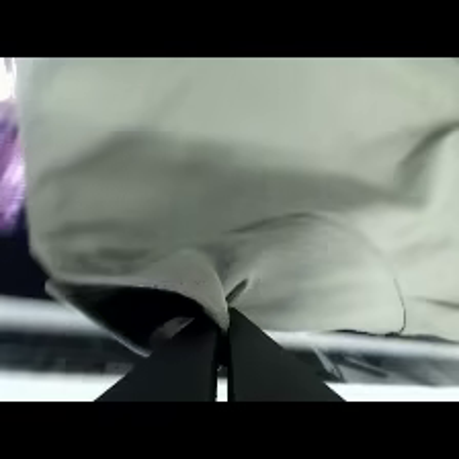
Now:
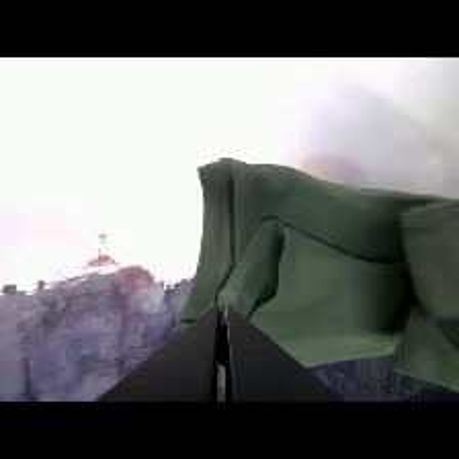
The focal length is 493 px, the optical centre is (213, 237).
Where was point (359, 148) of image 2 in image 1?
out of view
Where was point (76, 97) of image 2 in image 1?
out of view
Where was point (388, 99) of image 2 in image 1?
out of view
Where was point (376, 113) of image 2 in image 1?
out of view
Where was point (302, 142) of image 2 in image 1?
out of view
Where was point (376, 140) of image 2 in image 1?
out of view
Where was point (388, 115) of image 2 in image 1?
out of view
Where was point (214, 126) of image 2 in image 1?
out of view
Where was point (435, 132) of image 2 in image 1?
out of view
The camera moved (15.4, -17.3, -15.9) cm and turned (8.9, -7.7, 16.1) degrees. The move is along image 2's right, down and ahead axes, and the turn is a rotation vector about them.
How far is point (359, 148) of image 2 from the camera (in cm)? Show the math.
In image 1: out of view, so can't triangulate
Estimated depth ≈ 53.1 cm
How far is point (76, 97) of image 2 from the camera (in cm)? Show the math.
In image 1: out of view, so can't triangulate
Estimated depth ≈ 41.9 cm
